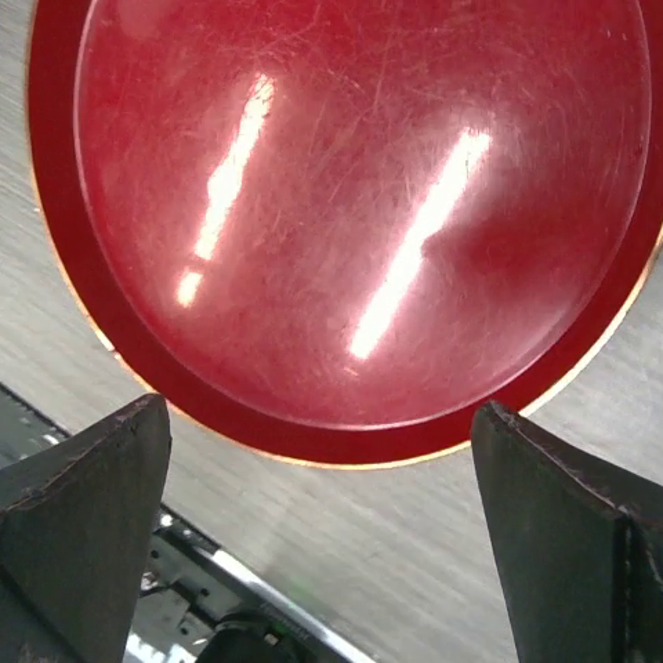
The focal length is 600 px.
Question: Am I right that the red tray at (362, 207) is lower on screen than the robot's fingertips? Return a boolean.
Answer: False

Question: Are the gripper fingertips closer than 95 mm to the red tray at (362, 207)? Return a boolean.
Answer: False

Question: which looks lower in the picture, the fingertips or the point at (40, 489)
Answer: The point at (40, 489)

